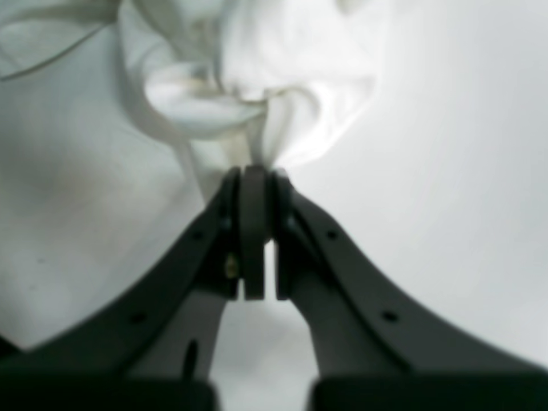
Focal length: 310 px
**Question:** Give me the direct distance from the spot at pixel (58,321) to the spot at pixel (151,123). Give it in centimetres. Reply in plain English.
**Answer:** 10.3 centimeters or so.

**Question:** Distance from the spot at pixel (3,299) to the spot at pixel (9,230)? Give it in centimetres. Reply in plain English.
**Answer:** Straight line: 3.4 centimeters.

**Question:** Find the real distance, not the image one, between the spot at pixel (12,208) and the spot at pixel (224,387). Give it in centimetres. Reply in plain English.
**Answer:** It's about 13.9 centimeters.

